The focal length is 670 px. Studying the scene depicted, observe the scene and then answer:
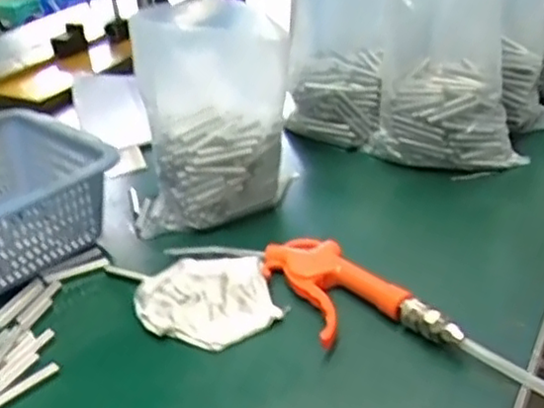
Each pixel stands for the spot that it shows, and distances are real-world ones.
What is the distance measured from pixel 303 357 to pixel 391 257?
0.386 metres

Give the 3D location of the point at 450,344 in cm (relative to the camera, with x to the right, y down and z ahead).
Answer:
(12.8, 10.1, 47.9)

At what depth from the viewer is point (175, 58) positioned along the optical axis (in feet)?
2.069

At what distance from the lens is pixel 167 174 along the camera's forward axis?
66.2 cm

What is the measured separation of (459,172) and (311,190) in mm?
208

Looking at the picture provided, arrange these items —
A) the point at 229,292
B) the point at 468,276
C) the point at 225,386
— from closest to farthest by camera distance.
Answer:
the point at 225,386, the point at 229,292, the point at 468,276

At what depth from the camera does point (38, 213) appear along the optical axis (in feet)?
1.992

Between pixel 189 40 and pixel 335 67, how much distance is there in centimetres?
23.5

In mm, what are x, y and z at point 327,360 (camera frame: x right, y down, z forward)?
(42, 116, 498)

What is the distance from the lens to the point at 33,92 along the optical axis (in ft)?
4.103

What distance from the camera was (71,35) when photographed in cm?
122.5

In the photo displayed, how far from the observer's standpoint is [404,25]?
2.260ft

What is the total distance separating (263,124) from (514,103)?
30.8 centimetres

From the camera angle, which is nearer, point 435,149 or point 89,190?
point 89,190

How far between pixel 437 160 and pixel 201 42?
11.26 inches

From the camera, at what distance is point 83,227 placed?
0.630 metres

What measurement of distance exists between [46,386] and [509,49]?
60.9 cm

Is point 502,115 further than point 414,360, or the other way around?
point 502,115

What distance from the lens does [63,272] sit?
62.4 cm

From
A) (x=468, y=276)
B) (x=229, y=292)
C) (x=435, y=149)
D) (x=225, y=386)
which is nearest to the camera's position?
(x=225, y=386)

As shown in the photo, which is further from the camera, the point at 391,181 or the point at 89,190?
the point at 391,181

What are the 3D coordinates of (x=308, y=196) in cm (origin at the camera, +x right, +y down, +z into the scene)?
(4.7, -1.0, 86.8)

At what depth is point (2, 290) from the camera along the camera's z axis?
60.2cm
